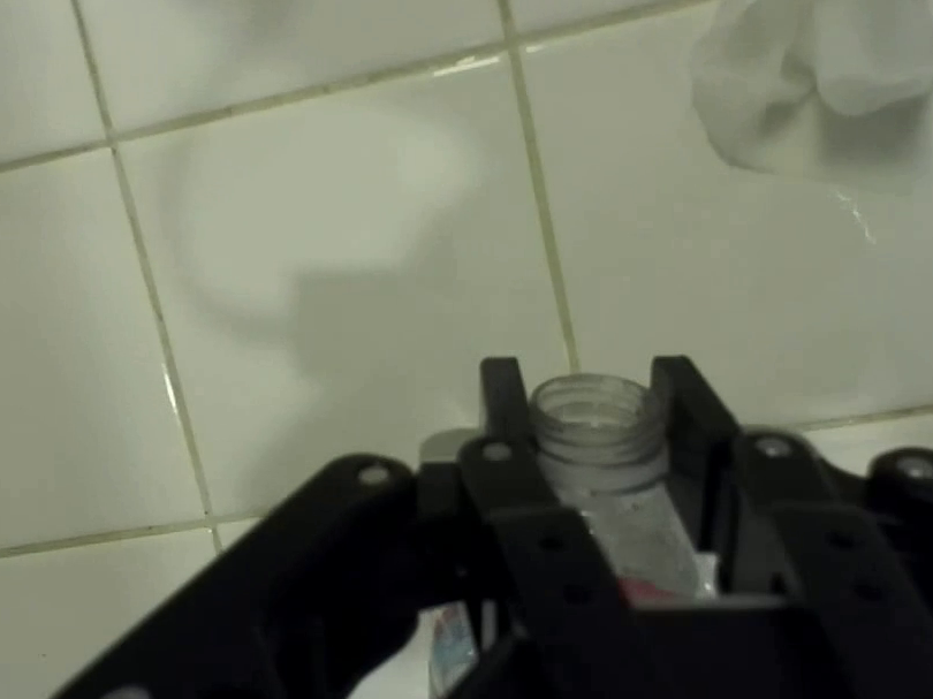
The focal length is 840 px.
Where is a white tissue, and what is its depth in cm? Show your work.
Location: (820, 35)
Edges: (703, 37), (930, 16)
Size in the image = √((930 − 703)² + (37 − 16)²) = 228 px
True size ≈ 5.2 cm
Distance from the camera = focal length × true size ÷ size in the image = 840 × 5.2 ÷ 228 = 19.2 cm
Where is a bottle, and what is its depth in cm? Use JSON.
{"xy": [596, 411], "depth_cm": 16.4}
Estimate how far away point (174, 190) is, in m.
0.233
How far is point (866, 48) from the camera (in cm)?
20.1
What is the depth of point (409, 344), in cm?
22.9
